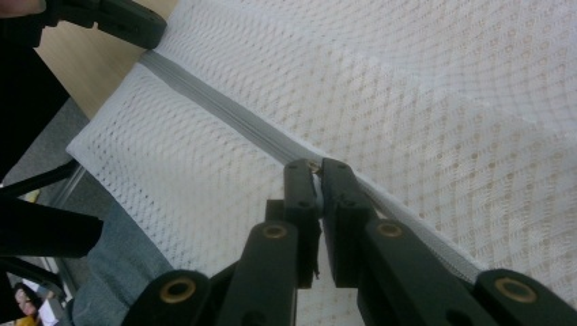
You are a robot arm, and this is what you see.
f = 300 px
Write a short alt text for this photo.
Robot gripper over a white mesh bag

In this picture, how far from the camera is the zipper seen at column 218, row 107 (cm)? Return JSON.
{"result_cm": 19.1}

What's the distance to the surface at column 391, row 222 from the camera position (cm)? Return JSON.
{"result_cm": 7.2}

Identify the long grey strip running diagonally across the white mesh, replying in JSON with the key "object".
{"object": "zipper"}

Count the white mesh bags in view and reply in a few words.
One mesh bag

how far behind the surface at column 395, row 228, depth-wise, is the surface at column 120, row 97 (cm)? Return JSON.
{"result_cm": 15.4}

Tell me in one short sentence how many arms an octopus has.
An octopus has eight arms.

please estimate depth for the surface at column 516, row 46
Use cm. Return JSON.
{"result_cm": 13.4}

